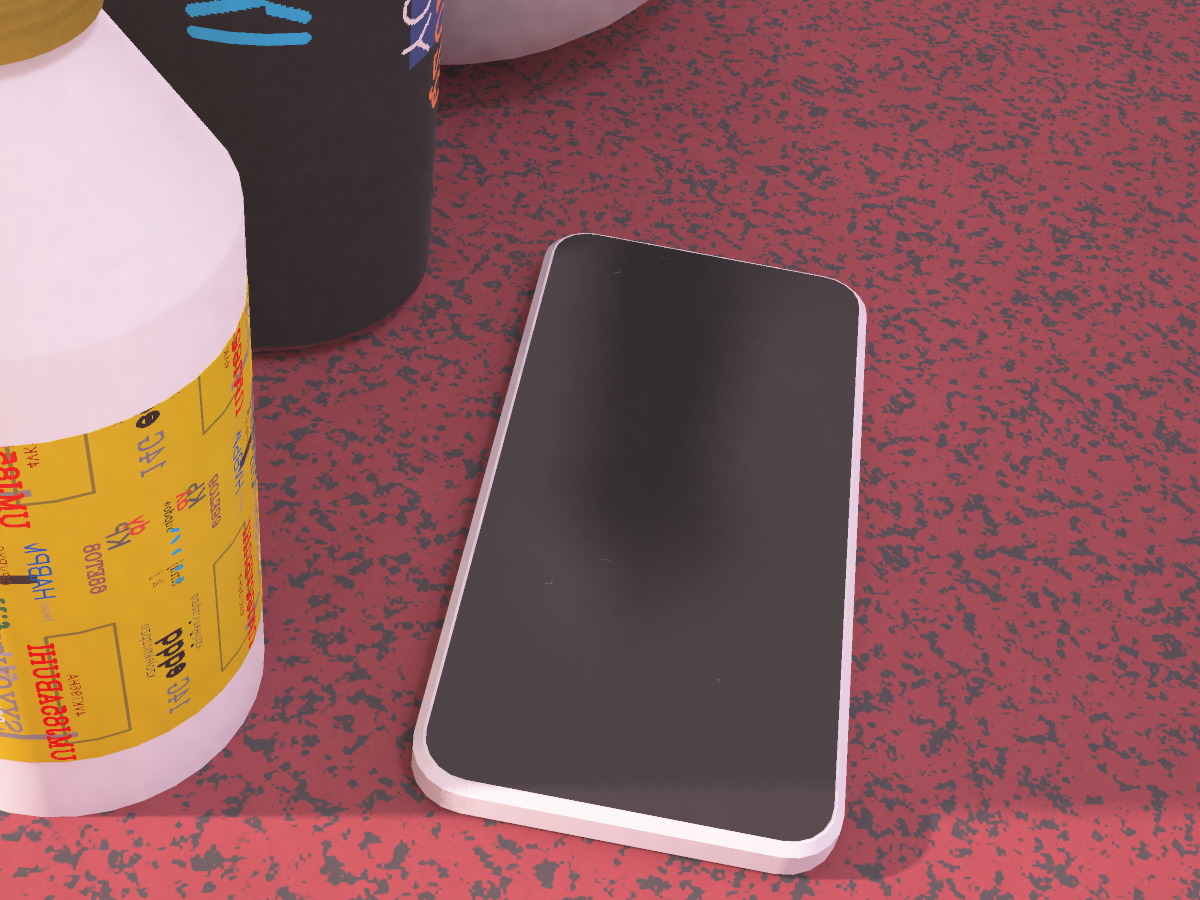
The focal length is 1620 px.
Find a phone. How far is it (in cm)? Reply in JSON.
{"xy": [661, 564], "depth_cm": 28.6}
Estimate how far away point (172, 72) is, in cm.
27.5
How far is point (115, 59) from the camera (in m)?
0.186
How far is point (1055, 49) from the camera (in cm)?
44.3
